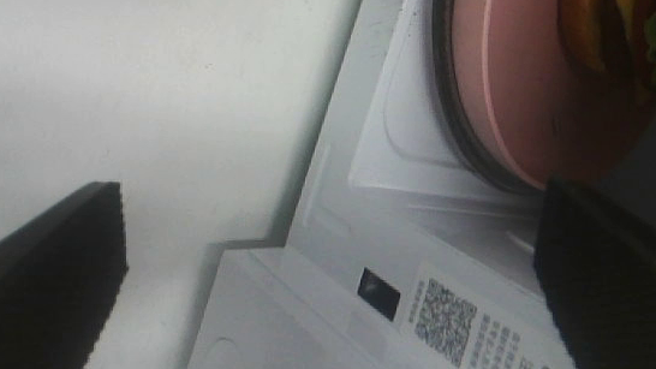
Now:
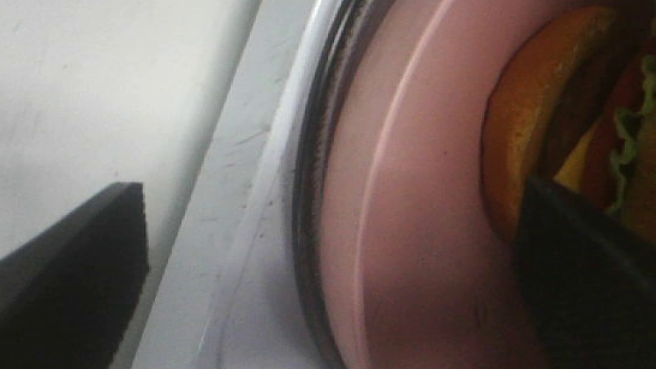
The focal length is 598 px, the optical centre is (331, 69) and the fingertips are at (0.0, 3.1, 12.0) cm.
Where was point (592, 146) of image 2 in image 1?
out of view
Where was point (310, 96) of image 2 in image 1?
out of view
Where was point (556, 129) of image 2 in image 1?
out of view
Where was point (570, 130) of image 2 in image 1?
out of view
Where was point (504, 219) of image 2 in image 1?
[575, 39]
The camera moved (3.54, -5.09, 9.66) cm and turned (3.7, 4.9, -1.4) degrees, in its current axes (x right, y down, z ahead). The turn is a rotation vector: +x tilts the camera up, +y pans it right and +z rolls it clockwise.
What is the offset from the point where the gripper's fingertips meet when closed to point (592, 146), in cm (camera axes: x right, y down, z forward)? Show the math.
In image 1: out of view, so can't triangulate
Depth by eye: about 21.1 cm
Right of the camera = (x - centre x) * depth / focal length = (592 - 331) * 21.1 / 598 = 9.2 cm
Down from the camera = (y - centre y) * depth / focal length = (146 - 69) * 21.1 / 598 = 2.7 cm
Offset = (right, down, depth) - fingertips = (9.2, 2.7, 21.1) - (0.0, 3.1, 12.0) = (9.2, -0.4, 9.1) cm
Between the fingers? no
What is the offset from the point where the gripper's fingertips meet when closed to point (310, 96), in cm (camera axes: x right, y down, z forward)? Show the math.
In image 1: out of view, so can't triangulate
Depth by eye: about 19.0 cm
Right of the camera = (x - centre x) * depth / focal length = (310 - 331) * 19.0 / 598 = -0.7 cm
Down from the camera = (y - centre y) * depth / focal length = (96 - 69) * 19.0 / 598 = 0.9 cm
Offset = (right, down, depth) - fingertips = (-0.7, 0.9, 19.0) - (0.0, 3.1, 12.0) = (-0.7, -2.2, 7.0) cm
Between the fingers? no
